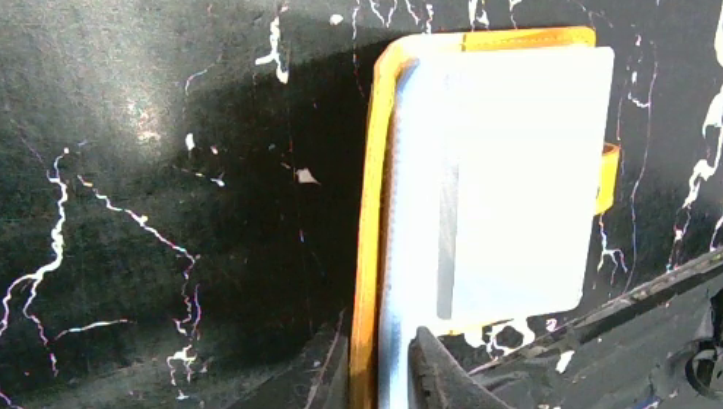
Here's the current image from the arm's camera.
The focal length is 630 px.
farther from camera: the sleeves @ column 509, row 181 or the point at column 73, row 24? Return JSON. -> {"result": "sleeves @ column 509, row 181"}
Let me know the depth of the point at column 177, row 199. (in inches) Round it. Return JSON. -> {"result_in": 6}
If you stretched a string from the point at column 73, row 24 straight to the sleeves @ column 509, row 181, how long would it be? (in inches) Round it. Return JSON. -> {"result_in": 5}
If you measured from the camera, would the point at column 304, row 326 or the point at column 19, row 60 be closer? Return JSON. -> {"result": "point at column 19, row 60"}
